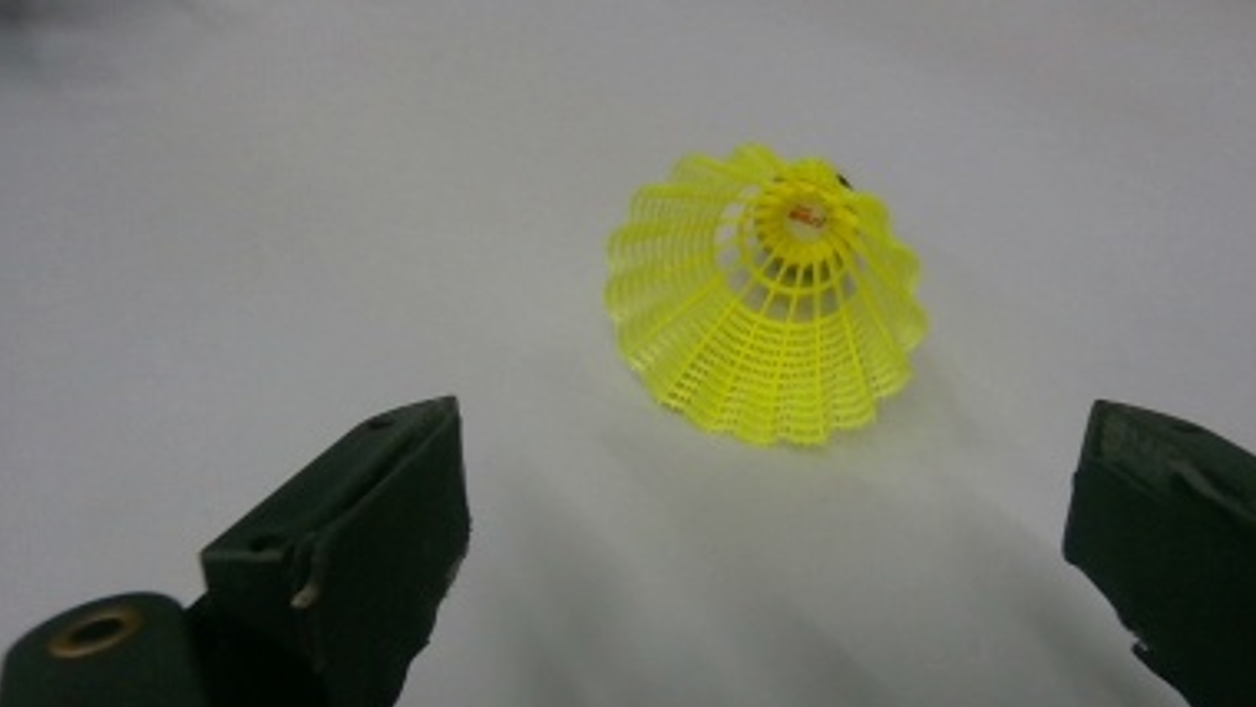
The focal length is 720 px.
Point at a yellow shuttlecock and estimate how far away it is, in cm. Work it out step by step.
Location: (765, 298)
Edge pixels: (765, 150), (765, 444)
Span in pixels = 444 - 150 = 294 px
True span ≈ 6.7 cm
Distance from the camera = focal length · true span / span in pixels = 720 · 6.7 / 294 = 16.4 cm
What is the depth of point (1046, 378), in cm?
17.3
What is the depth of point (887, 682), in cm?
12.8
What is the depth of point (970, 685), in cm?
12.7
